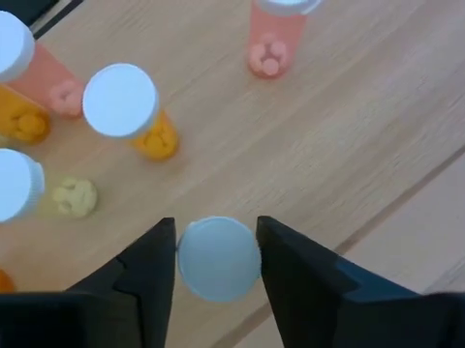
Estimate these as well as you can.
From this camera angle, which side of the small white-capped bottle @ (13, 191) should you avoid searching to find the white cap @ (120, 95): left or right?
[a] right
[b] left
b
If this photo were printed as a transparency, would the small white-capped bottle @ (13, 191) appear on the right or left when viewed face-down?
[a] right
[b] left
a
